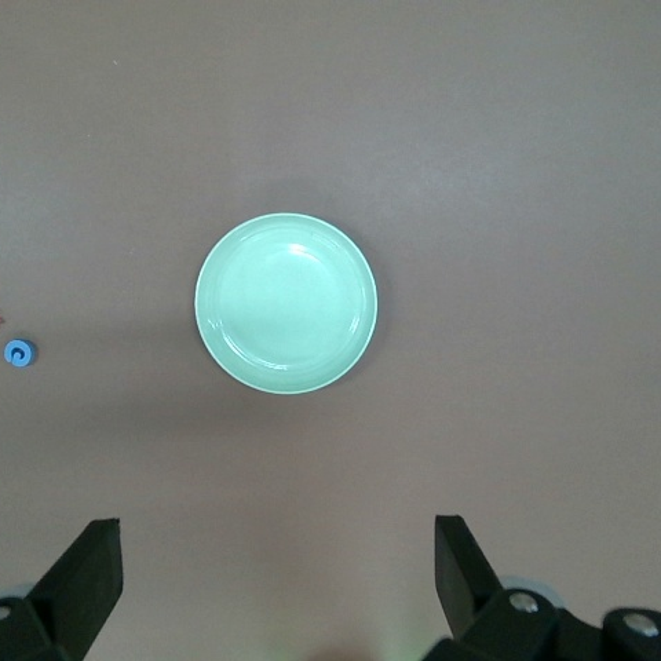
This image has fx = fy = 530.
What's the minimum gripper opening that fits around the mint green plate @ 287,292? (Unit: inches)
7.7 in
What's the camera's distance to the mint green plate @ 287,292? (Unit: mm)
598 mm
